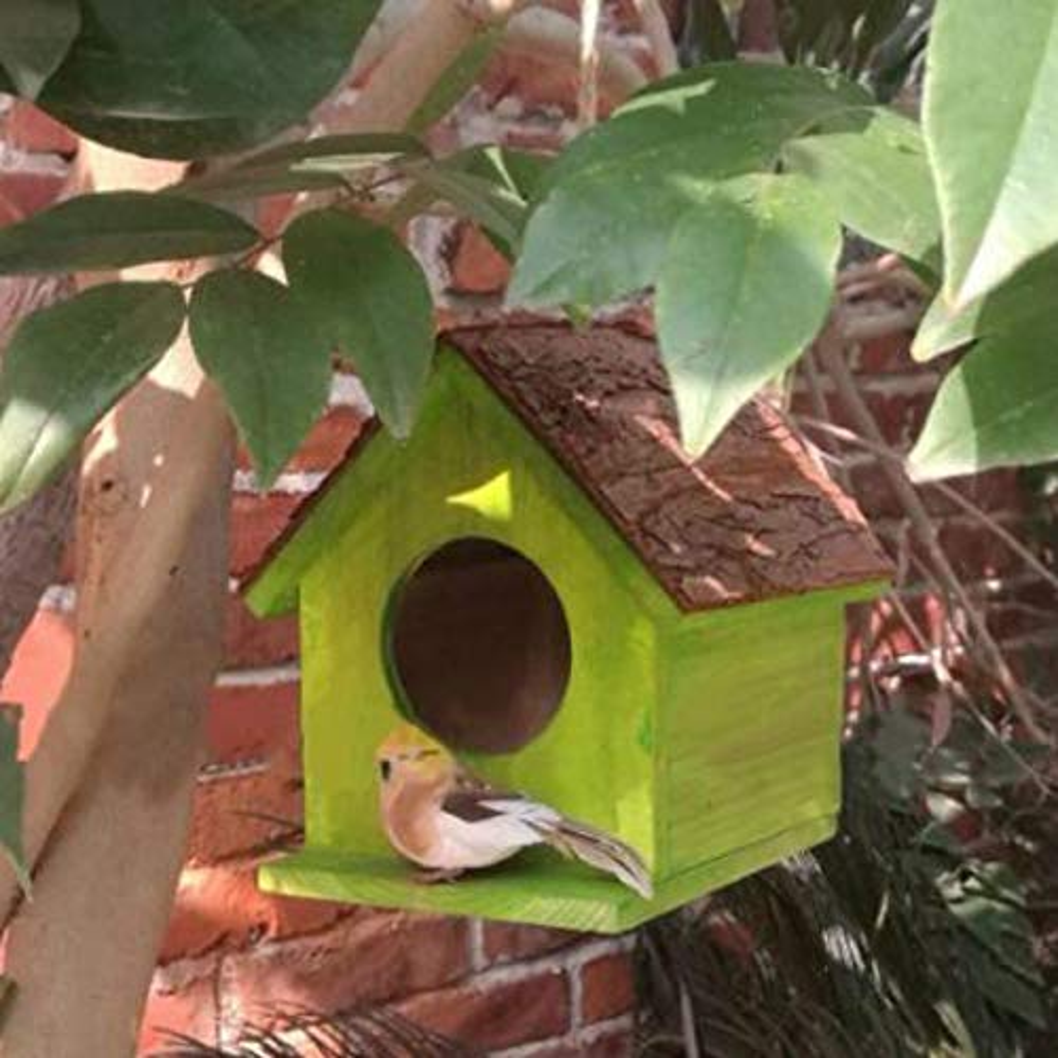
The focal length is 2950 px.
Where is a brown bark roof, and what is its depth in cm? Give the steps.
Pixel: (657, 483)
Opposite edges: (447, 337), (879, 578)
Size in the image = sqrt((879 - 447)^2 + (578 - 337)^2) = 495 px
Actual size ≈ 16.9 cm
Depth = focal length * actual size / size in the image = 2950 * 16.9 / 495 = 100.7 cm
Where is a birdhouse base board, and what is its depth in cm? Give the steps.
Pixel: (525, 885)
Opposite edges: (267, 889), (834, 830)
Size in the image = sqrt((834 - 267)^2 + (889 - 830)^2) = 570 px
Actual size ≈ 19.3 cm
Depth = focal length * actual size / size in the image = 2950 * 19.3 / 570 = 99.9 cm
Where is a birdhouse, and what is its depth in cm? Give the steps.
Pixel: (572, 629)
Opposite edges: (254, 610), (838, 642)
Size in the image = sqrt((838 - 254)^2 + (642 - 610)^2) = 585 px
Actual size ≈ 20.5 cm
Depth = focal length * actual size / size in the image = 2950 * 20.5 / 585 = 103.4 cm
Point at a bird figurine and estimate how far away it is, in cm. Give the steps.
Pixel: (479, 817)
Opposite edges: (379, 781), (650, 881)
Size in the image = sqrt((650 - 379)^2 + (881 - 781)^2) = 289 px
Actual size ≈ 9.7 cm
Depth = focal length * actual size / size in the image = 2950 * 9.7 / 289 = 99.0 cm
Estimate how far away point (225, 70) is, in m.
0.797
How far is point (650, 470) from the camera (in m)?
0.991
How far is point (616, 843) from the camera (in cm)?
98.1
